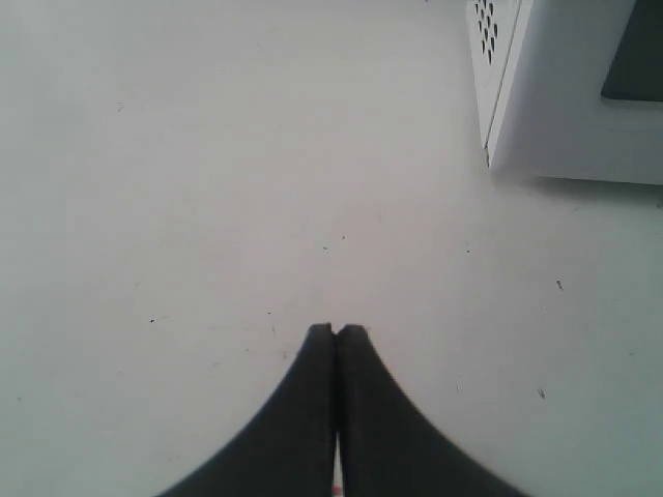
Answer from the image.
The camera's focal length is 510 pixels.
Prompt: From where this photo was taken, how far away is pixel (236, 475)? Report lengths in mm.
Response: About 63 millimeters.

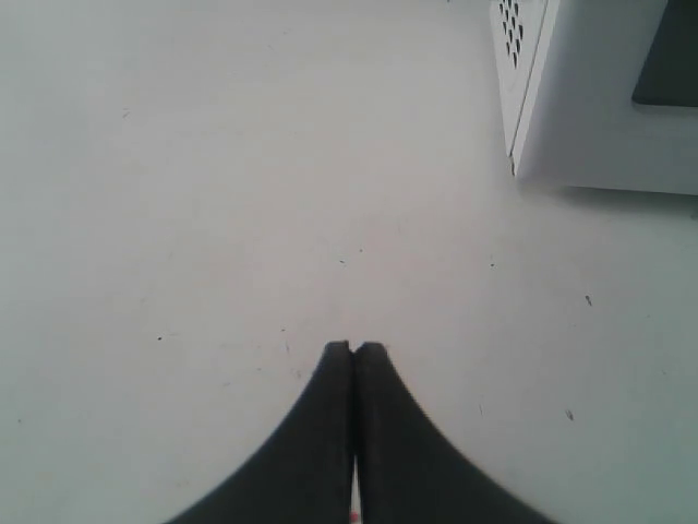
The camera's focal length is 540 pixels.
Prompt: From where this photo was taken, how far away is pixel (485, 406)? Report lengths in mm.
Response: About 253 millimeters.

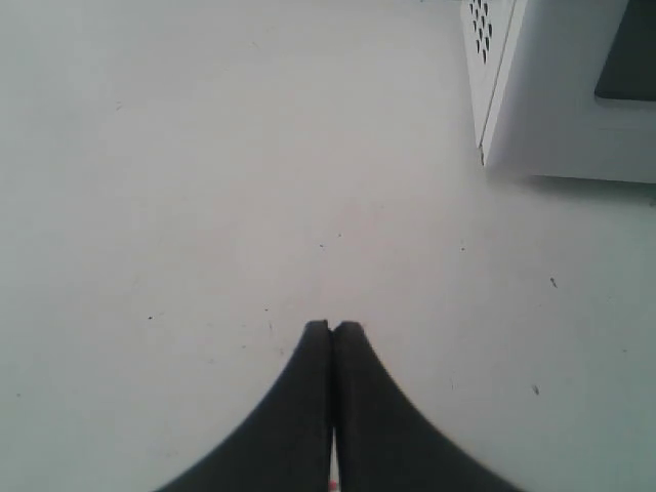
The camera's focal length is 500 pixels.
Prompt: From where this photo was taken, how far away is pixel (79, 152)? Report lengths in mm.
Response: About 408 millimeters.

